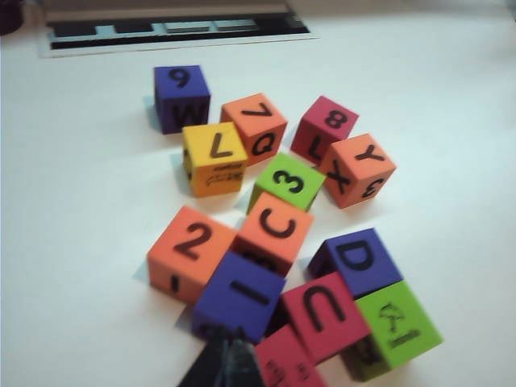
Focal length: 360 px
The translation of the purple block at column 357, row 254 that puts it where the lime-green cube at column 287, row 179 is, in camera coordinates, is 0.056 meters left, 0.063 meters up and 0.033 meters forward.
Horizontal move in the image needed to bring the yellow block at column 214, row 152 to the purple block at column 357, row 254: right.
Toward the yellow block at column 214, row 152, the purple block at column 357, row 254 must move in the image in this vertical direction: up.
